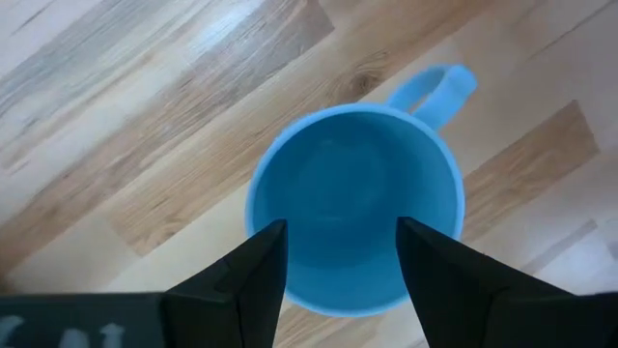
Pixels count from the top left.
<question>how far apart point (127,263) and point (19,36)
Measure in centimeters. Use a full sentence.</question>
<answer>distance from point (127,263) to point (19,36) is roughly 14.8 centimeters</answer>
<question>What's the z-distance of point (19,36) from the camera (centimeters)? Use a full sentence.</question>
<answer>Point (19,36) lies at roughly 17.6 centimeters from the camera.</answer>
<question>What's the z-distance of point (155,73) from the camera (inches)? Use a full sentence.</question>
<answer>Along the camera's viewing axis, point (155,73) is 7.3 inches out.</answer>
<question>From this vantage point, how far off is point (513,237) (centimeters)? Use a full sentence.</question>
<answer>Point (513,237) has a depth from the camera of 23.6 centimeters.</answer>
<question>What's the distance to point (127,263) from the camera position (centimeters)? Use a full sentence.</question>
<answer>The camera sees point (127,263) at a depth of 20.9 centimeters.</answer>
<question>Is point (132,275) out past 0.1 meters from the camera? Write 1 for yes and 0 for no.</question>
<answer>1</answer>
